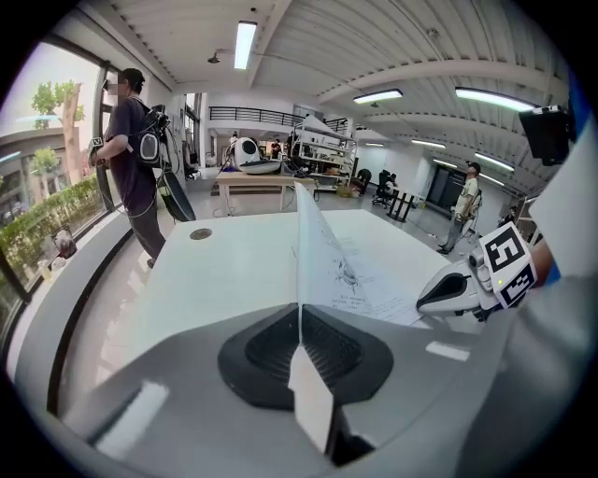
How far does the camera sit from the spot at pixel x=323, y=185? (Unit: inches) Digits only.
157
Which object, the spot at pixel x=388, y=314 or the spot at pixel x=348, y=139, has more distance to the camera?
spot at pixel x=348, y=139
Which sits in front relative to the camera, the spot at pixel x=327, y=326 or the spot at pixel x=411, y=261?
spot at pixel x=327, y=326
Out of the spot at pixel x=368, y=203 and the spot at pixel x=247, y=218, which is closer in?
spot at pixel x=247, y=218
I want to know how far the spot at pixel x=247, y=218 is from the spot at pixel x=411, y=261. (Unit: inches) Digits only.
18
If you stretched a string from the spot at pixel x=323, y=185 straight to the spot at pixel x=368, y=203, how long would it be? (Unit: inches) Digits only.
56
